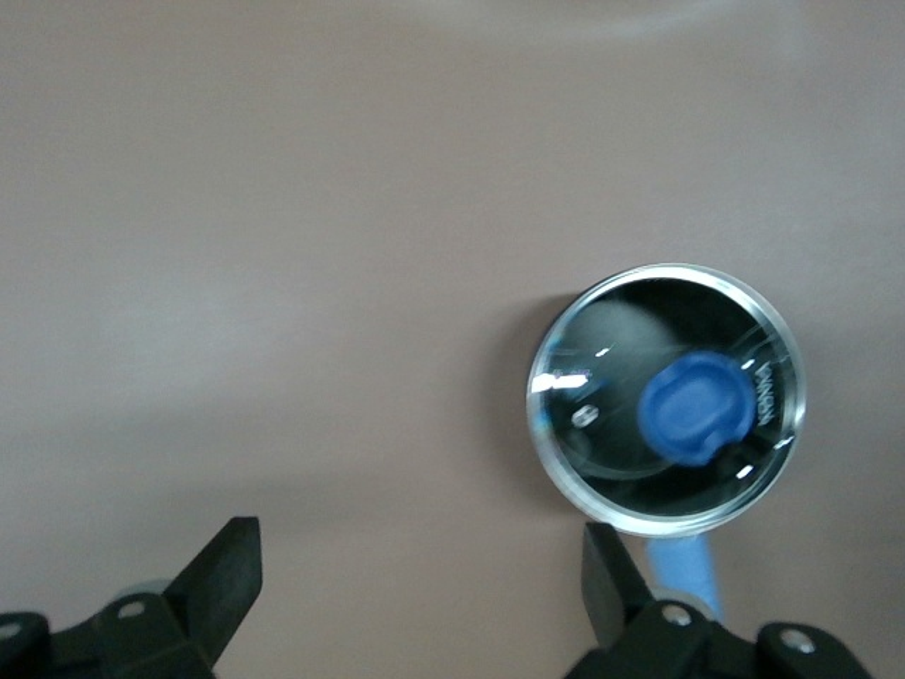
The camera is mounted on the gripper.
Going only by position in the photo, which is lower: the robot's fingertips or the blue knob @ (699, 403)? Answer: The robot's fingertips
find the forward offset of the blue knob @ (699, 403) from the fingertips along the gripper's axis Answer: Roughly 18.2 cm
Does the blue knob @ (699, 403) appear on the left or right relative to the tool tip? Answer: Right
